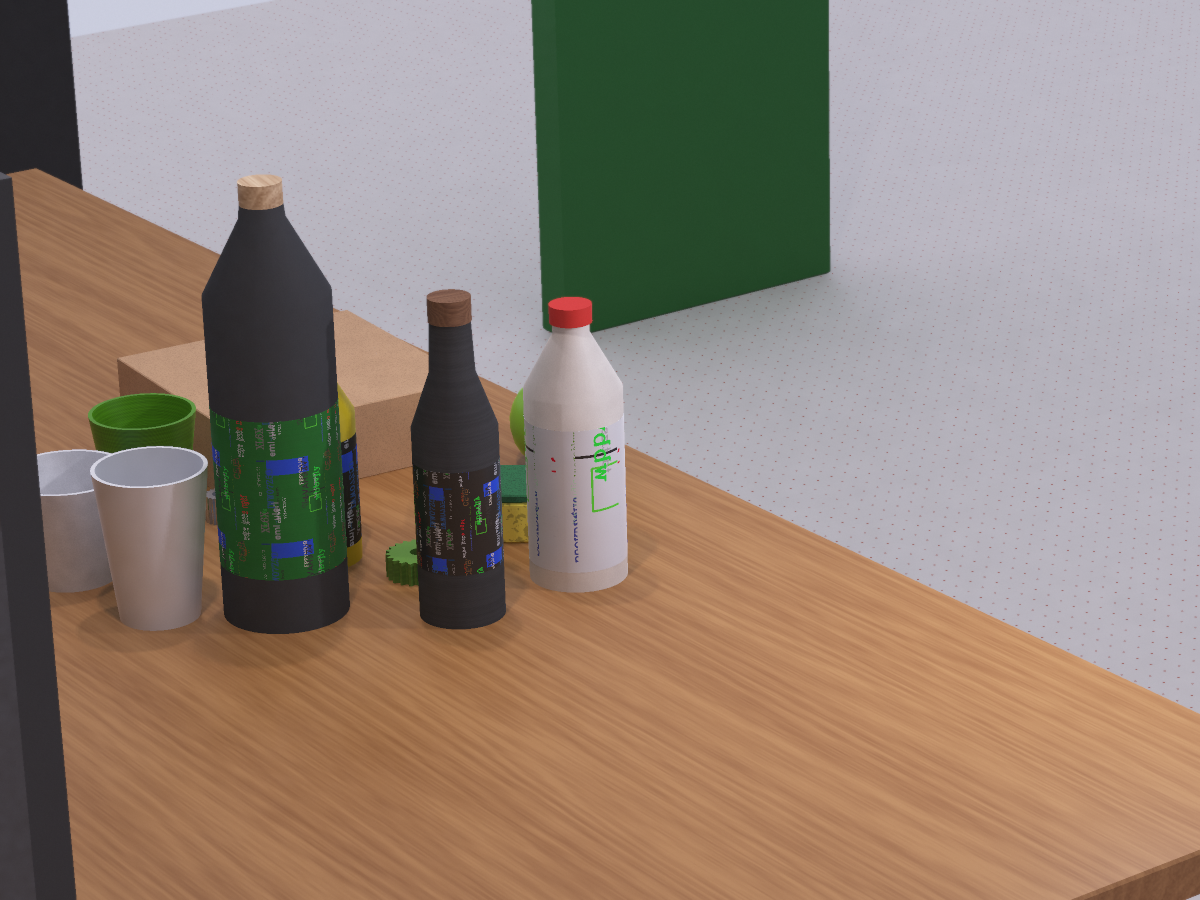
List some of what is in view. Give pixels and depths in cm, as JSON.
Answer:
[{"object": "cup", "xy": [154, 532], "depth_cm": 242.8}]

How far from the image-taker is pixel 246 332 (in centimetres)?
237.5

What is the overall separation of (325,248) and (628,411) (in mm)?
985

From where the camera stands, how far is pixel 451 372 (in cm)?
239.9

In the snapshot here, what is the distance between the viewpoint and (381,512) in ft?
8.724

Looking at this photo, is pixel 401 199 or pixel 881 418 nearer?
pixel 881 418

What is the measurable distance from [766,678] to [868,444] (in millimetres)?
2740

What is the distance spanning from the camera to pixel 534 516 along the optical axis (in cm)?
250.2

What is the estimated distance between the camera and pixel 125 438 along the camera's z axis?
2.600 metres

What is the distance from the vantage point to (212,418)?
242.3 centimetres

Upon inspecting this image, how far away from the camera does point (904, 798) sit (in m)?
2.187

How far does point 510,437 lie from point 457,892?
0.762 m

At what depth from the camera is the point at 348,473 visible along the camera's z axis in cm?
254.0

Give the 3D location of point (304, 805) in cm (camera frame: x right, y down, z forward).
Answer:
(-18.2, 21.9, 220.1)

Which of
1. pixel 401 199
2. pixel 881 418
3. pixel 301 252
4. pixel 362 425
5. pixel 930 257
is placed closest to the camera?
pixel 301 252

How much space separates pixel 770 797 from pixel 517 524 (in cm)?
45.5

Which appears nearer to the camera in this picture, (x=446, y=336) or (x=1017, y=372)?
(x=446, y=336)

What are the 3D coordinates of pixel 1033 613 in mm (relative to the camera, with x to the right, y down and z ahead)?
(547, 206, 4499)
